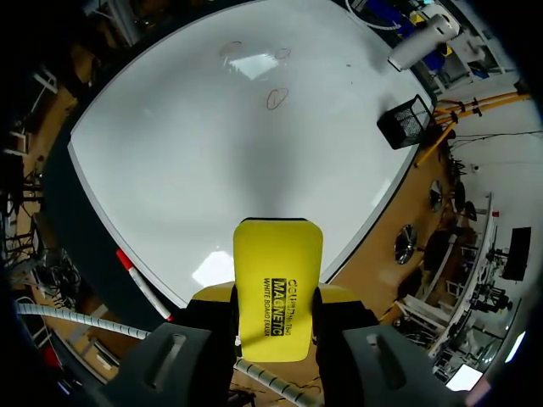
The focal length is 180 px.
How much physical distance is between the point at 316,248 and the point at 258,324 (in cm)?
5.4

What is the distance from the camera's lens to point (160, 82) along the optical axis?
20.6 centimetres

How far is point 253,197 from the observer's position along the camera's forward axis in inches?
9.81

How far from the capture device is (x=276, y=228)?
0.086 metres

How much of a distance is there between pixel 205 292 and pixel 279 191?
0.635ft

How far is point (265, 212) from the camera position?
0.254 meters

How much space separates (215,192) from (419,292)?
219.3 cm

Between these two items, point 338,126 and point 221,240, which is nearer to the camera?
point 221,240

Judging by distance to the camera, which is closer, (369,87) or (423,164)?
(369,87)

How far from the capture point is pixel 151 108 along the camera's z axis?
0.681ft

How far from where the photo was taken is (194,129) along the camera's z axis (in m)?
0.227

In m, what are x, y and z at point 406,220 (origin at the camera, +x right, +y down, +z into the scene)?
(1.202, 0.123, 1.325)

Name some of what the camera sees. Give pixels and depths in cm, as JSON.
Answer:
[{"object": "whiteboard", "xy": [187, 144], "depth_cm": 22.6}, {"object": "eraser", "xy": [277, 289], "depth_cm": 8.5}]

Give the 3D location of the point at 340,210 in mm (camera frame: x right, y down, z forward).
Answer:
(105, 5, 280)

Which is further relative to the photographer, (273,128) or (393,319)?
(393,319)

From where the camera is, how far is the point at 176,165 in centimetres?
22.4

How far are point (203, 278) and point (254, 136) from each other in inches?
8.82

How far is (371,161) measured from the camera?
0.956 ft
